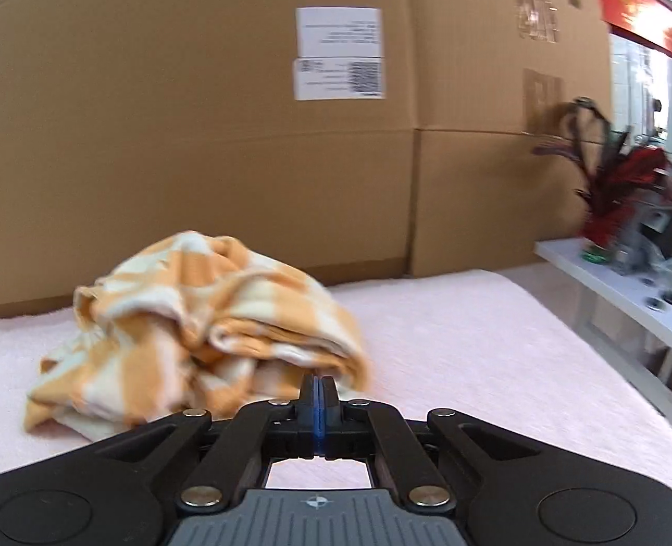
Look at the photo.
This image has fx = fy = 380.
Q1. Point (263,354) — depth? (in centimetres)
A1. 21.8 cm.

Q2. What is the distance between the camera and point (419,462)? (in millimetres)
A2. 65 mm.

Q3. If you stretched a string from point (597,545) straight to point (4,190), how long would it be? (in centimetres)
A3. 47.7 cm.

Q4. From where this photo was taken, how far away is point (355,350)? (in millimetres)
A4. 226 mm.

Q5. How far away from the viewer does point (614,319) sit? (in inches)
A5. 15.6 in.

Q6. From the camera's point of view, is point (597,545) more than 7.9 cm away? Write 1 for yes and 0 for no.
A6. 0

